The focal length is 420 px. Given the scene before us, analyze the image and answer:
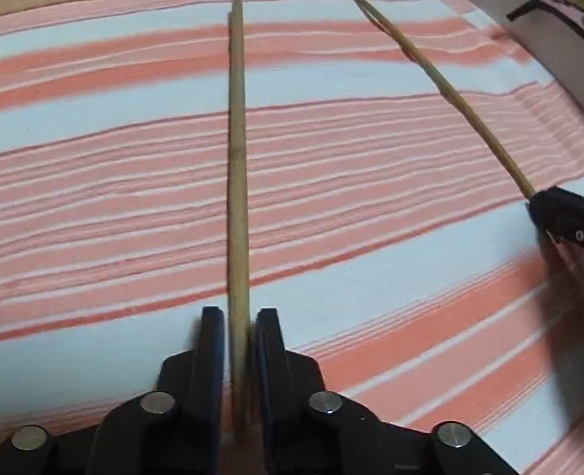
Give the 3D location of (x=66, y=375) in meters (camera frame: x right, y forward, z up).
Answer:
(-0.064, 0.103, -0.041)

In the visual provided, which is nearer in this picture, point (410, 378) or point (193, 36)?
point (410, 378)

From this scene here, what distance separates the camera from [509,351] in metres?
0.146

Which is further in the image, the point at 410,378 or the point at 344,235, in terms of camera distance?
the point at 344,235

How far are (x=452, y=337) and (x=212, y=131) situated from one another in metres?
0.126

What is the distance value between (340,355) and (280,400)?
0.051m

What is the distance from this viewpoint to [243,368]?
0.118m

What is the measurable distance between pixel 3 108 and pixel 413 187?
0.622 ft

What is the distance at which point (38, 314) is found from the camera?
4.34 inches

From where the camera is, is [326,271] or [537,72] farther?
[537,72]

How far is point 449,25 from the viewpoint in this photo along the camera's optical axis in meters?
0.285

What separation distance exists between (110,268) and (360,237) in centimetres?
9.1

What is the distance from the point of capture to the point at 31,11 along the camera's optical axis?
0.195 metres

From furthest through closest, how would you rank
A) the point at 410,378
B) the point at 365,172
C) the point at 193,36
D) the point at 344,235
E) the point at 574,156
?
the point at 574,156 > the point at 193,36 > the point at 365,172 > the point at 344,235 > the point at 410,378

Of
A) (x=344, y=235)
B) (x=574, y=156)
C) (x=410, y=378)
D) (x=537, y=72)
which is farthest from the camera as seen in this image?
(x=537, y=72)

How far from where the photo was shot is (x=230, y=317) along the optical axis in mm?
127

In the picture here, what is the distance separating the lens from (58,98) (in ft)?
0.523

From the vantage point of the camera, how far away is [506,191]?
196mm

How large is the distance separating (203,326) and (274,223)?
0.052m

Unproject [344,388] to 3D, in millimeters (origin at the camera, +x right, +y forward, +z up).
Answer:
(17, 124, -47)

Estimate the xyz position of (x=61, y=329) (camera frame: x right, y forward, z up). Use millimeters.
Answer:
(-69, 110, -29)

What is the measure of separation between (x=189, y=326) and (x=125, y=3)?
20.9 cm

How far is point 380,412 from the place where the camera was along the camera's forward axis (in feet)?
0.402
